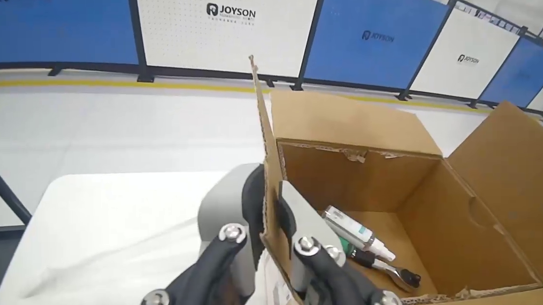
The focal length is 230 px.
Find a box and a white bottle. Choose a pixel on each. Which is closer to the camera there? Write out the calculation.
Box: pixel (482, 220), depth ~ 32.1 cm
White bottle: pixel (362, 238), depth ~ 38.9 cm
Comparison: 32.1 < 38.9
Closer to the camera: box
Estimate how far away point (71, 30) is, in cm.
167.7
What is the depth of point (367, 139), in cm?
37.3
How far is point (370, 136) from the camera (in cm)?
38.0
